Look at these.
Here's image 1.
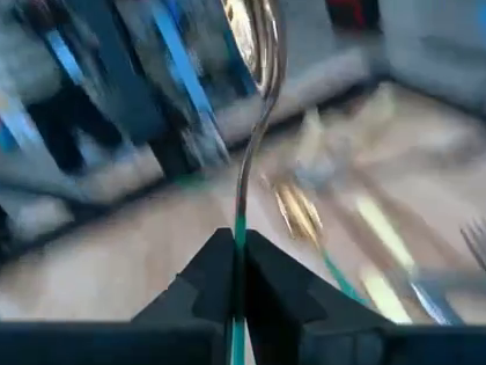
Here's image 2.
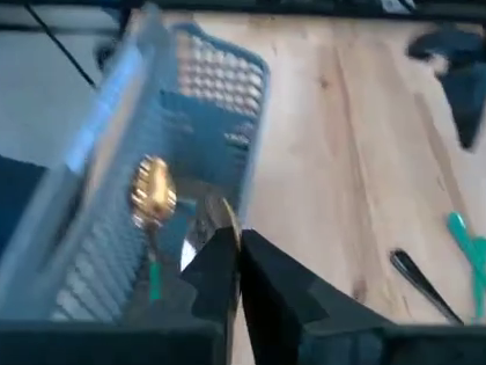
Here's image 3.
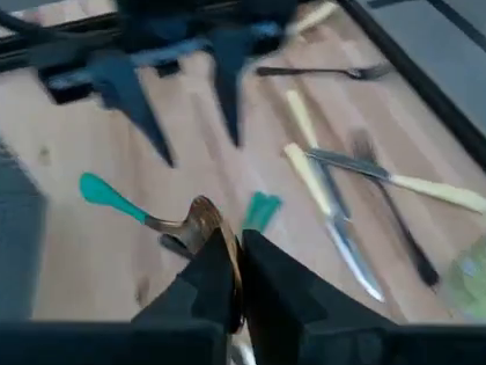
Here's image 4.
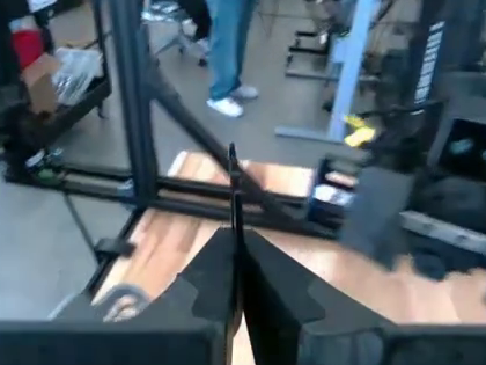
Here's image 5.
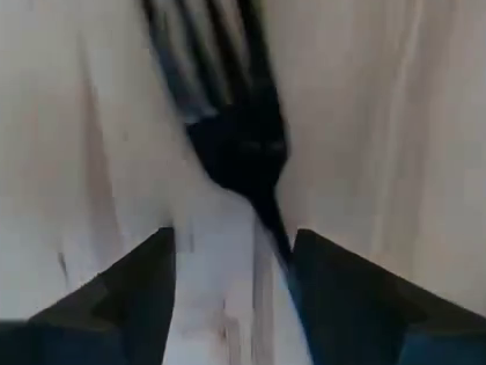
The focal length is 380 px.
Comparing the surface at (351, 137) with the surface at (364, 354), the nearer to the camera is the surface at (364, 354).
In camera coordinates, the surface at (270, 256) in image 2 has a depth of 8.6 centimetres.
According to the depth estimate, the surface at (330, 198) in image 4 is 28.5 centimetres from the camera.
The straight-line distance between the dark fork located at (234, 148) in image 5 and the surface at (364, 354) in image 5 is 5.6 centimetres.
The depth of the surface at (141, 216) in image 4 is 60.4 centimetres.
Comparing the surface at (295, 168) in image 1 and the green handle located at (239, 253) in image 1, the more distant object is the surface at (295, 168) in image 1.
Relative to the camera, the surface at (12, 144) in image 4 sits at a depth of 60.3 centimetres.
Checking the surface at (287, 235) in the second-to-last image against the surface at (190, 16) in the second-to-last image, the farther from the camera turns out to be the surface at (190, 16) in the second-to-last image.
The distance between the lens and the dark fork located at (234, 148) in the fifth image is 10.1 centimetres.
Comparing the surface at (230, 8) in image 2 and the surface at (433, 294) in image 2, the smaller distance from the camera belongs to the surface at (433, 294) in image 2.
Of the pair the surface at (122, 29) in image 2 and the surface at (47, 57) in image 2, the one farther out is the surface at (47, 57) in image 2.
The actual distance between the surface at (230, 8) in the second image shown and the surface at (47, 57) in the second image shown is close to 121.5 centimetres.
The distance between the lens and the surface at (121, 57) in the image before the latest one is 46.8 centimetres.
